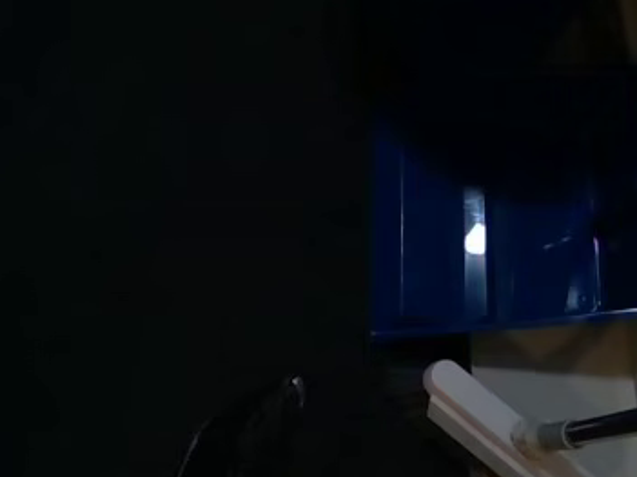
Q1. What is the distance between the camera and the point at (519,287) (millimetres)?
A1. Approximately 812 mm.

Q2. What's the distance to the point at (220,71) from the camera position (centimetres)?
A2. Approximately 88.4 cm.

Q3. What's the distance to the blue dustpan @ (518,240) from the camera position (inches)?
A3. Approximately 32.7 in.

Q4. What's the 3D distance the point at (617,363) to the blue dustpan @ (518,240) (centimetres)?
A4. Approximately 18.2 cm.

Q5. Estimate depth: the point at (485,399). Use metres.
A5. Approximately 0.679 m.

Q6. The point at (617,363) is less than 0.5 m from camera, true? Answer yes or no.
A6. No.

